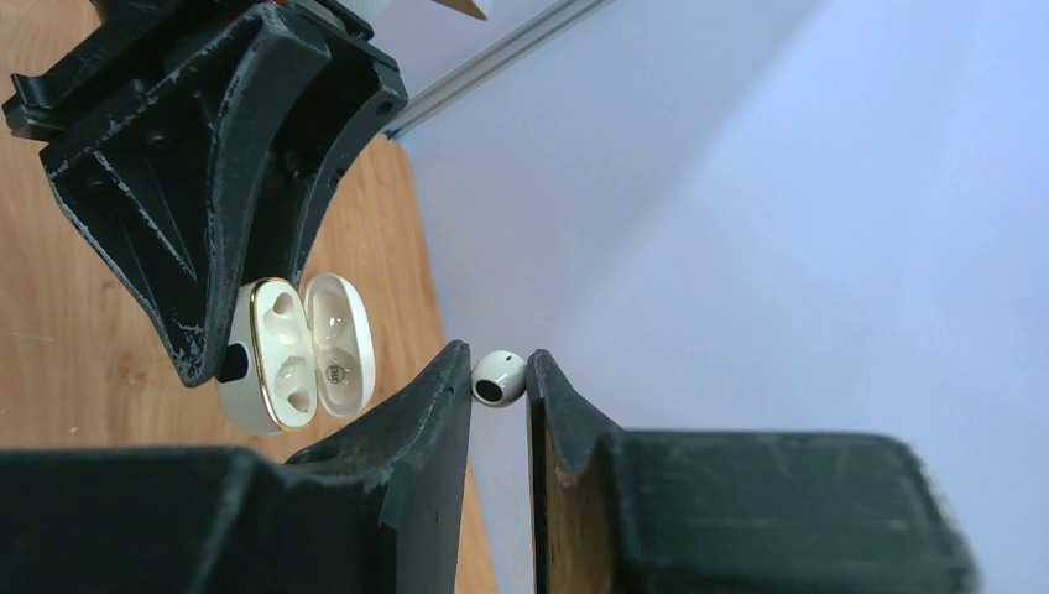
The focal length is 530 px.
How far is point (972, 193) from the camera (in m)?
0.53
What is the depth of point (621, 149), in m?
0.73
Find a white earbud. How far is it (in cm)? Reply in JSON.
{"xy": [496, 378], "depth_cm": 13.8}
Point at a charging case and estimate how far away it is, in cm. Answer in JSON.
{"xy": [299, 349], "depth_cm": 18.4}
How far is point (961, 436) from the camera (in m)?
0.50
